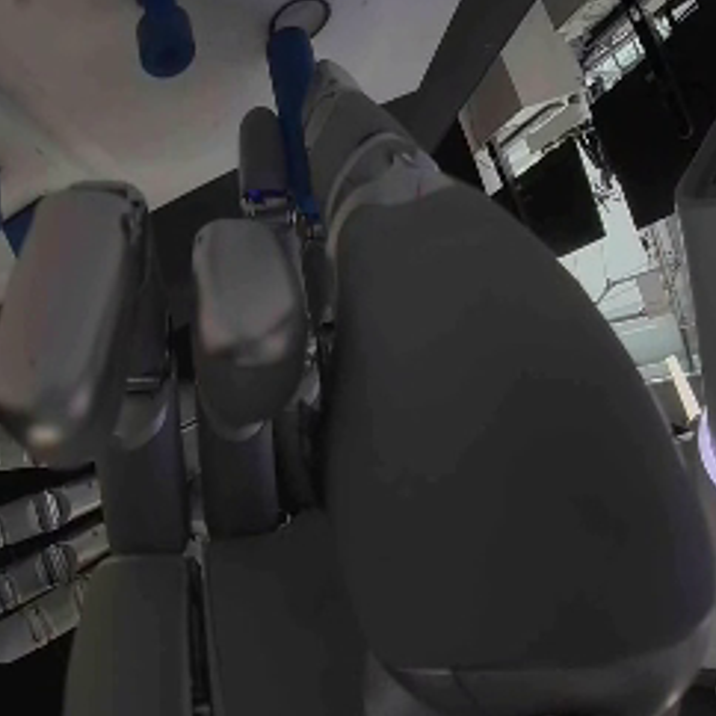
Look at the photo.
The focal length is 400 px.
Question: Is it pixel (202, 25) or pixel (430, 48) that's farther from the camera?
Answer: pixel (430, 48)

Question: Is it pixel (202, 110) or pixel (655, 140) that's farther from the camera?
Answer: pixel (655, 140)

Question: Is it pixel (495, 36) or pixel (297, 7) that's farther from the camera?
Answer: pixel (495, 36)

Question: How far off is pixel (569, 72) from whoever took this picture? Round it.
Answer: 117 centimeters

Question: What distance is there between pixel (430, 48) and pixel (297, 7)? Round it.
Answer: 10 centimeters

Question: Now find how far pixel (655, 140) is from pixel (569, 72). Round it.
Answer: 54 centimeters

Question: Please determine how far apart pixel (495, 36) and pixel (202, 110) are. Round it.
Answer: 18 centimeters

